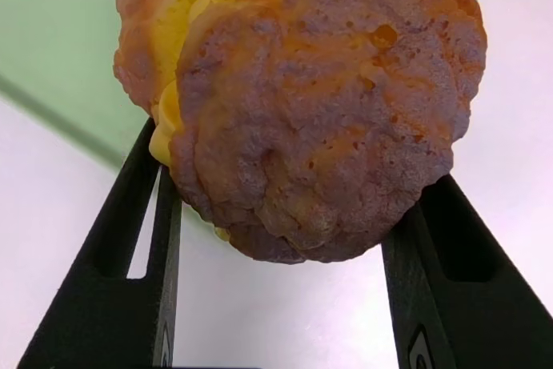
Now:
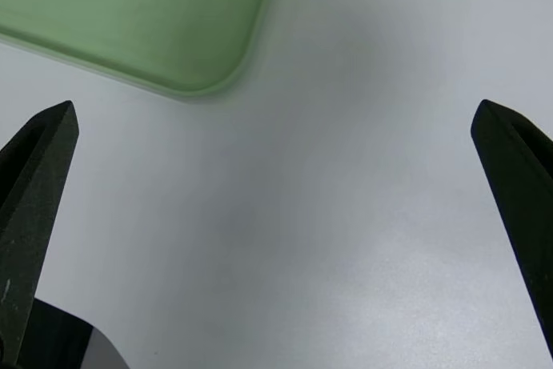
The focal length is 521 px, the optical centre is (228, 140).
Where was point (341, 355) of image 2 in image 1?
out of view
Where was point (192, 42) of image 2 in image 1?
hidden
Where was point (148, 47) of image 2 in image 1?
hidden
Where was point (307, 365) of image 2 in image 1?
out of view
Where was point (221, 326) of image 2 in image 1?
out of view
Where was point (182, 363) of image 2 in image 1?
out of view
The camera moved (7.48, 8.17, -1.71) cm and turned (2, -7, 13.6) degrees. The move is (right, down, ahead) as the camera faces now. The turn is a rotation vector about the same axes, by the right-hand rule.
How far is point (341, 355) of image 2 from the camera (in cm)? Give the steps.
Match in image 1: out of view, so can't triangulate
Depth by eye ≈ 27.0 cm
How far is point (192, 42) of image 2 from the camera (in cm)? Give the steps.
Match in image 1: hidden, so can't triangulate
Depth by eye ≈ 28.8 cm
